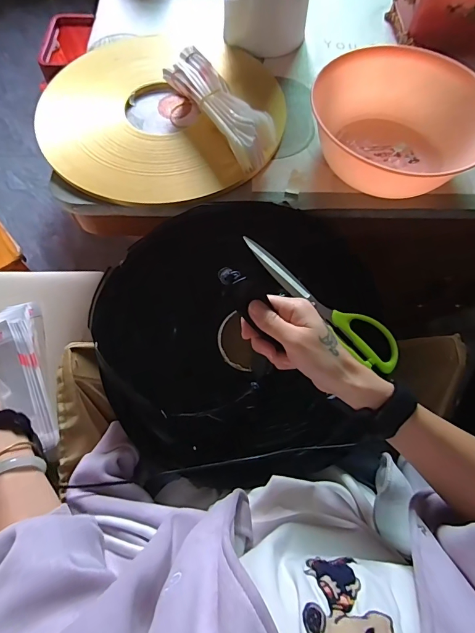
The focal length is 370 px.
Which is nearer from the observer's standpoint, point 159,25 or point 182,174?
point 182,174

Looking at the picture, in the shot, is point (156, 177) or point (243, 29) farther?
point (243, 29)

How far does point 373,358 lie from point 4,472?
1.412 ft

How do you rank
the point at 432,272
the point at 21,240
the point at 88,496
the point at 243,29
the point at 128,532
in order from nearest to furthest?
the point at 128,532
the point at 88,496
the point at 243,29
the point at 432,272
the point at 21,240

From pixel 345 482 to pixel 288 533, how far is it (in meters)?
0.141

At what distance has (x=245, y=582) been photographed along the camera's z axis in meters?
0.230

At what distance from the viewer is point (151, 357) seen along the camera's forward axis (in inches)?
17.82

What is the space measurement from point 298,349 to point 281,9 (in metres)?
0.615

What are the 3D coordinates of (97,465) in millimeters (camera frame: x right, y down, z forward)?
(-161, 172, 429)

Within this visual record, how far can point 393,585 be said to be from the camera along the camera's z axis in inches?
10.38

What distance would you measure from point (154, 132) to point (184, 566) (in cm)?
56.9

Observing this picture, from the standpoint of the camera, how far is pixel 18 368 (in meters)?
0.595

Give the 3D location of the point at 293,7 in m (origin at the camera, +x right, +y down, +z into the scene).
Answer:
(0.094, -0.517, 0.623)

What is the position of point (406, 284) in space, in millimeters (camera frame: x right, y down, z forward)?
(358, -67, 790)

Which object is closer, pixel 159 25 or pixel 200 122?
pixel 200 122

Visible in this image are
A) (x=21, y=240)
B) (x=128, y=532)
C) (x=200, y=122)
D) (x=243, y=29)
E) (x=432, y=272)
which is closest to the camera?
(x=128, y=532)

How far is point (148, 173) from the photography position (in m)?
0.527

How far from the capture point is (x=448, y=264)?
29.08 inches

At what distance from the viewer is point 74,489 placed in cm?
43.6

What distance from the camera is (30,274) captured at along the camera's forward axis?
2.260ft

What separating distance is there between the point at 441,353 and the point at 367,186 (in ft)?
0.824

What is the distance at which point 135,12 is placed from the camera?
28.05 inches

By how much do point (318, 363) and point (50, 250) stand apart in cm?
106.8
